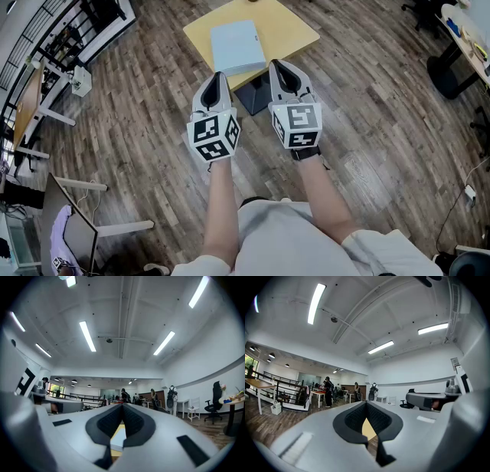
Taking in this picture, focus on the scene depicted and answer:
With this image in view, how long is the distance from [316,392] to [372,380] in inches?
144.52

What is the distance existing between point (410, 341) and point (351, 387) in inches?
257.26

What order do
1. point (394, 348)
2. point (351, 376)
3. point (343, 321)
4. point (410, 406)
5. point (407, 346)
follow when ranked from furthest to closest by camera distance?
point (351, 376)
point (394, 348)
point (407, 346)
point (410, 406)
point (343, 321)

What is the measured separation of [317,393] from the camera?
231.5 centimetres

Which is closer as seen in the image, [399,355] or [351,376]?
[399,355]

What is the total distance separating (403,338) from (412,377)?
203.7cm

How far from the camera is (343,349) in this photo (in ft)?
10.473

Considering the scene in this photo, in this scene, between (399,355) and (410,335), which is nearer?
(410,335)

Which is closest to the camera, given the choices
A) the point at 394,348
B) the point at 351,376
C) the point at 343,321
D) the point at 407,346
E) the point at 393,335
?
the point at 343,321

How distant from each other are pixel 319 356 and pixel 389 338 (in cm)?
344.1

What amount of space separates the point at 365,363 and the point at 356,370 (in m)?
1.068

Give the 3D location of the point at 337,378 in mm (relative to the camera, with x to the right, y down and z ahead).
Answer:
(-3570, 650, 6820)

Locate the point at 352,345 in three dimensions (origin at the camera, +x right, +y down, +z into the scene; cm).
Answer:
(-83.9, -168.1, 324.9)

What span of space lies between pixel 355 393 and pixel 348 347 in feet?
10.721

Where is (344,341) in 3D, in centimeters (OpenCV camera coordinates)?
(-125.2, -179.9, 289.0)

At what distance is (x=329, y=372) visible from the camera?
635.0 centimetres

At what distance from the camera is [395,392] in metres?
3.033

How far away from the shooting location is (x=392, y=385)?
10.750 feet

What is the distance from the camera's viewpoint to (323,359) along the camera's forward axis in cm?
233.0

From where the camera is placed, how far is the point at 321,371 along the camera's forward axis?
5.787m

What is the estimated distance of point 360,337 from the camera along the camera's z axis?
8.630 feet

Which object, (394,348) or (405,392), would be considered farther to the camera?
(394,348)

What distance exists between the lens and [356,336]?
8.408 feet
